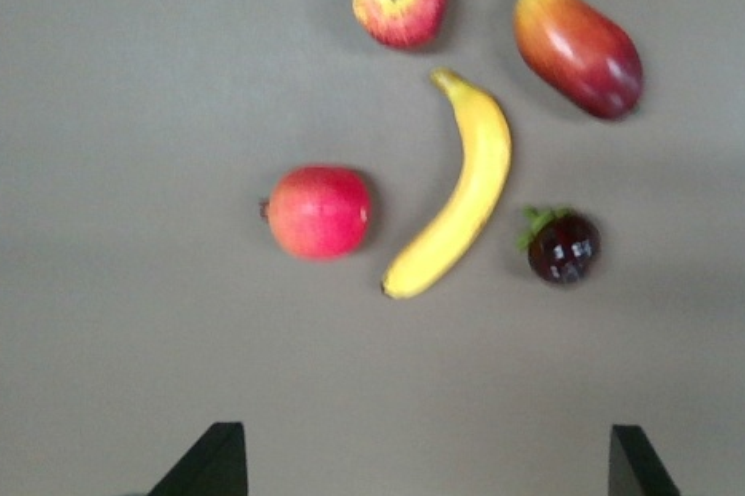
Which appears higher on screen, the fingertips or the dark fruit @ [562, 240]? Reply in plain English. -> The dark fruit @ [562, 240] is higher in the image.
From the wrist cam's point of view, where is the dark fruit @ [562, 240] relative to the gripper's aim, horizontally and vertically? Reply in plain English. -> It needs 0.084m to the right and 0.022m up.
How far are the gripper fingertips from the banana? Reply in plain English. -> Approximately 0.334m.
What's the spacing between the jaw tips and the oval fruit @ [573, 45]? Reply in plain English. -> I'd put it at 0.354m.
